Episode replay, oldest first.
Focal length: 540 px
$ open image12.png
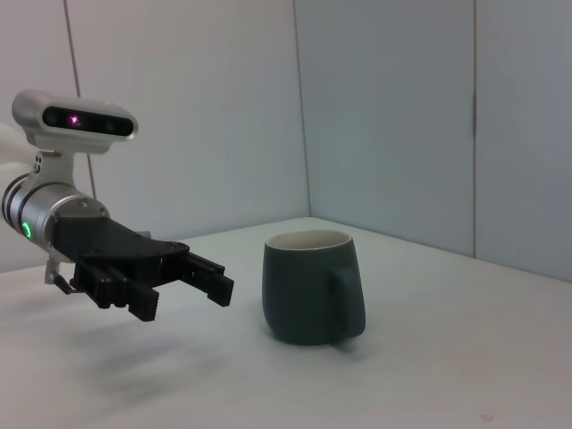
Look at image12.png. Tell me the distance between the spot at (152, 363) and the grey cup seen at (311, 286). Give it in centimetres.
That's roughly 15.3 centimeters.
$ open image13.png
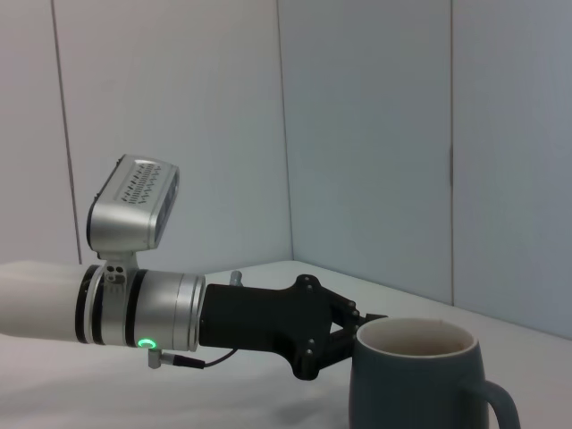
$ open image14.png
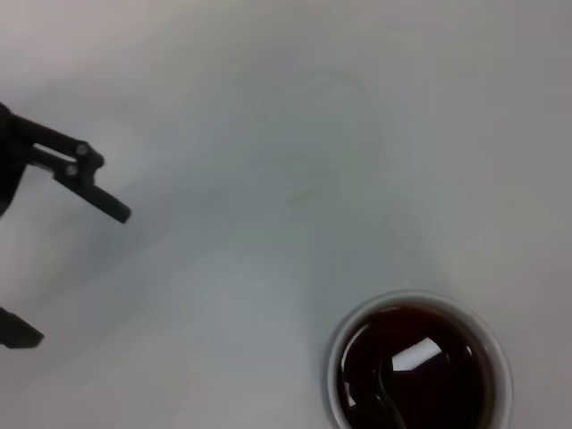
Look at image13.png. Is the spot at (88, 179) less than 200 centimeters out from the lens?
Yes
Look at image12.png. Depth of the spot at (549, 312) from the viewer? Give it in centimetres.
The spot at (549, 312) sits about 52.5 centimeters away.
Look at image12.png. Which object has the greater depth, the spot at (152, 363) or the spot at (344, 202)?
The spot at (344, 202) lies farther out.
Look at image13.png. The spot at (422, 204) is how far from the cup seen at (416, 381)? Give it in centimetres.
That's roughly 44.7 centimeters.
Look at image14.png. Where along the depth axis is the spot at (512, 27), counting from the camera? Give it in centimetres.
Close to 37.9 centimeters.
